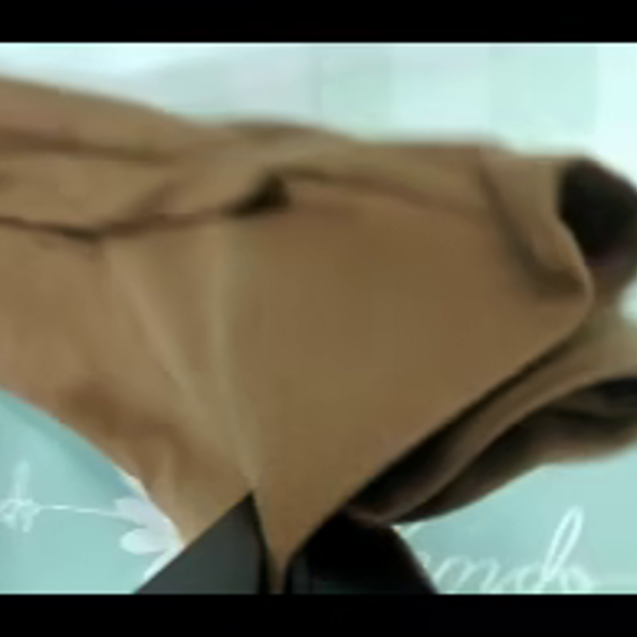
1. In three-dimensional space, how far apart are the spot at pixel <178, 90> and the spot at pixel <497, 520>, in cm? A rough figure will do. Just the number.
25
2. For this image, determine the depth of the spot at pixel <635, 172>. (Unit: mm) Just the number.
290
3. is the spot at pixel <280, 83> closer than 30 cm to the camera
no
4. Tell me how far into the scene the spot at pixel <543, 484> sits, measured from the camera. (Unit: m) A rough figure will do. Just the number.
0.32
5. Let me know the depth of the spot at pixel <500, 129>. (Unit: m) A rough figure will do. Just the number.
0.31
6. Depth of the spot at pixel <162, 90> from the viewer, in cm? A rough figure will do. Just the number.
38
